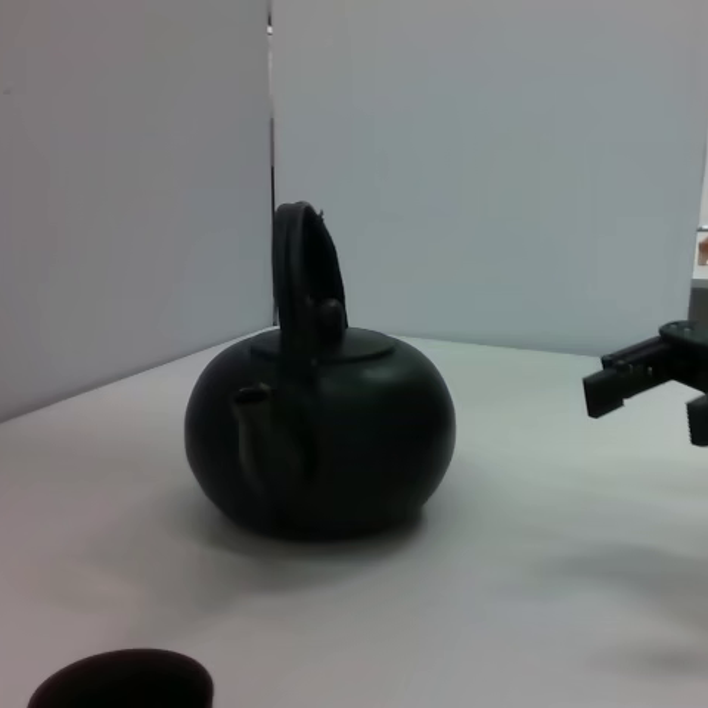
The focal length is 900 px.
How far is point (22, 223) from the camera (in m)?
0.591
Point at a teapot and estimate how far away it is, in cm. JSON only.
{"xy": [320, 431], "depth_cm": 38.9}
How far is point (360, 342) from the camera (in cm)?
43.4
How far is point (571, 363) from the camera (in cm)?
77.6
